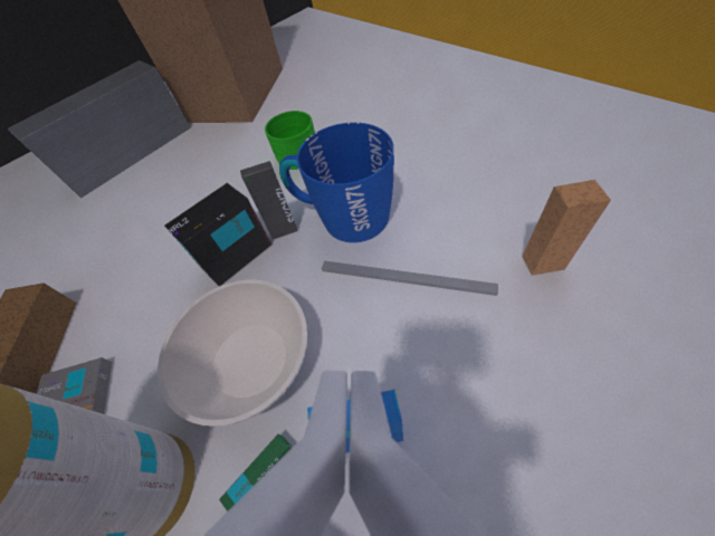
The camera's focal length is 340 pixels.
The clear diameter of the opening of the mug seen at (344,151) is 80 millimeters.
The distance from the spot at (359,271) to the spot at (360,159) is 116 millimeters.
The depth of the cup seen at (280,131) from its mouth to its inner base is 35 millimeters.
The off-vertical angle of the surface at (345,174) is 7 deg.
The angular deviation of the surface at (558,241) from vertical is 0 deg.
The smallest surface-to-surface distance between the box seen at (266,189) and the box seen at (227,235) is 5 millimeters.
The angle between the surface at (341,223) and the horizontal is 83 deg.
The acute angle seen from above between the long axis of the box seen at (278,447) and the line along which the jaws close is 48 deg.
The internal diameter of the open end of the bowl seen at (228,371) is 105 millimeters.
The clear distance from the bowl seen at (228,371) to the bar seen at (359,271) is 52 millimeters.
